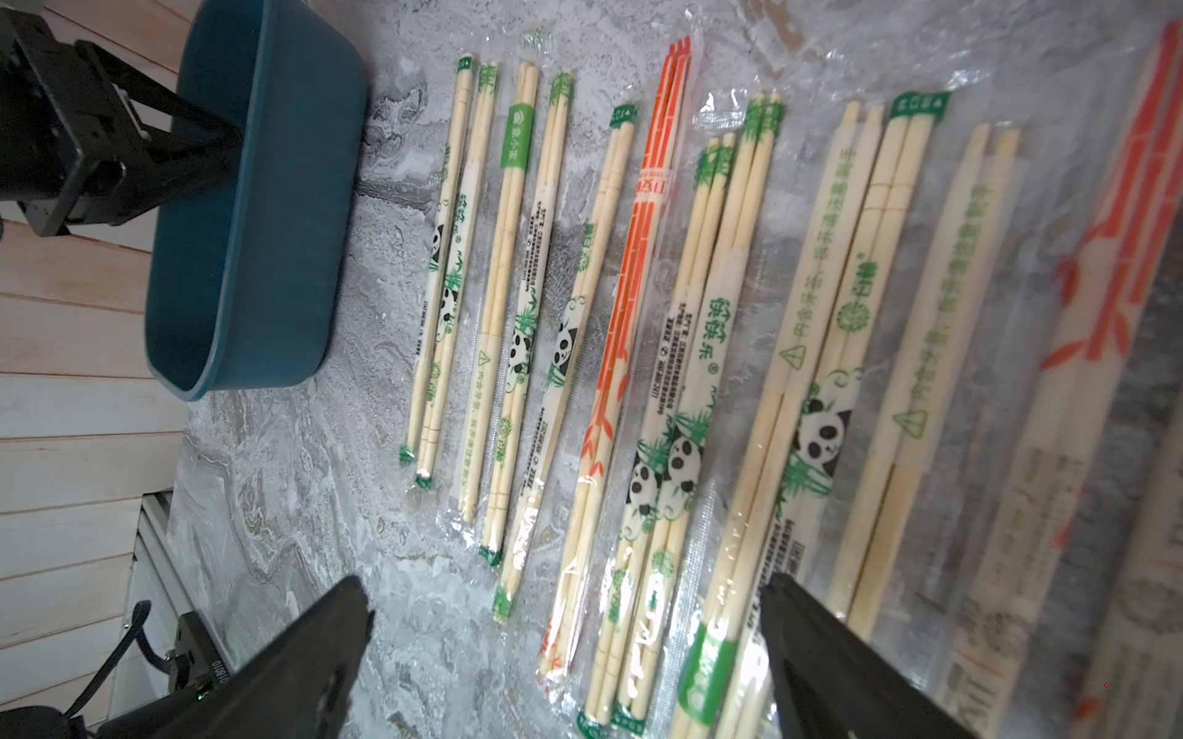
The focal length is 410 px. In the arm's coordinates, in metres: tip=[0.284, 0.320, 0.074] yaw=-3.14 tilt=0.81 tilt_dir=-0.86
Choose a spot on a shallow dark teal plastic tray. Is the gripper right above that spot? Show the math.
Shallow dark teal plastic tray: pixel (248, 247)
Where the gripper would land: (667, 543)
Offset right in the picture ~ -0.212 m
Offset up in the picture ~ 0.123 m
Picture right, in the arm's axes = (cos(yaw), sin(yaw)) = (cos(-3.14), sin(-3.14)) = (-1.000, -0.002)
Picture up, in the arm's axes = (-sin(yaw), cos(yaw)) = (0.002, -1.000)
Move = offset right * picture right + offset up * picture up = -0.212 * (-1.000, -0.002) + 0.123 * (0.002, -1.000) = (0.212, -0.123) m
Target = tip + move = (0.284, 0.320) + (0.212, -0.123) = (0.496, 0.197) m
Length of the move = sqrt(0.212**2 + (-0.123)**2) = 0.245 m
Lined up (within 0.02 m)? 0.245 >= 0.02, so no
